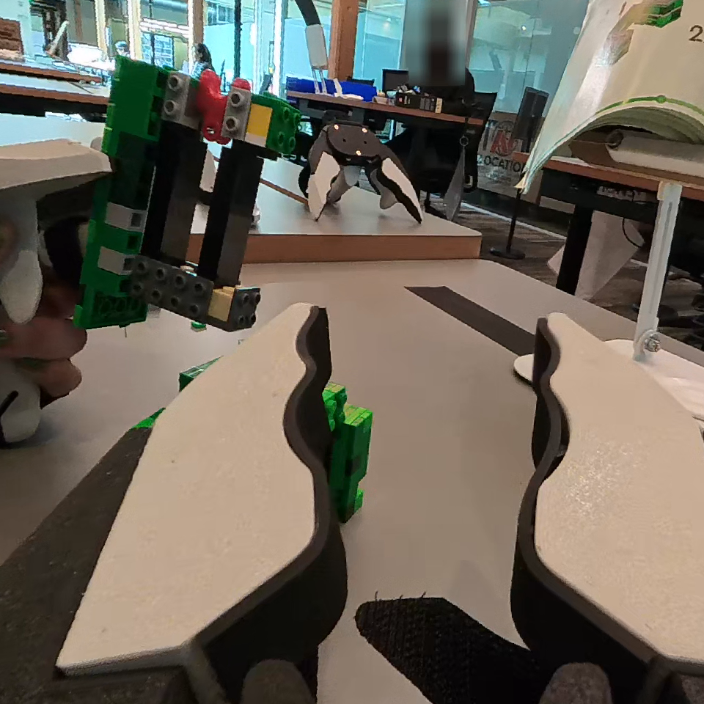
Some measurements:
In terms of distance to the camera, between the point at <450, 139> and the green lego leg block at <350, 440> the larger belongs to the point at <450, 139>.
The point at <39, 619> is at a depth of 0.07m.
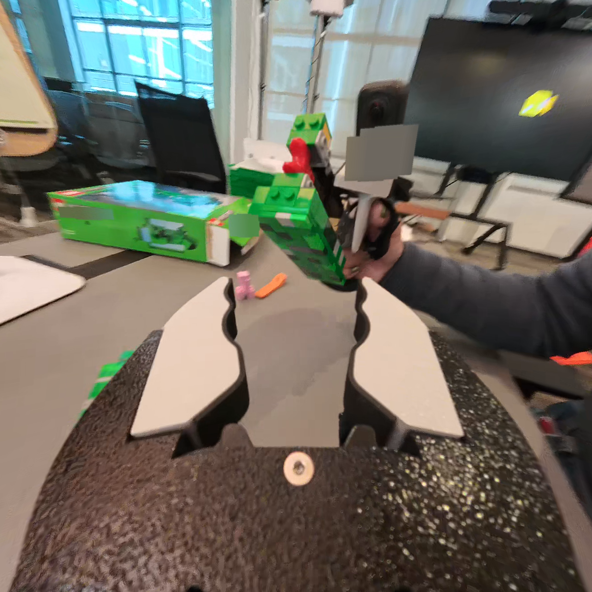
In terms of distance to the camera, between the green lego box at <141, 218> and the grey table at <288, 352> the larger belongs to the green lego box.
The point at <156, 138> is at a depth of 1.10m.
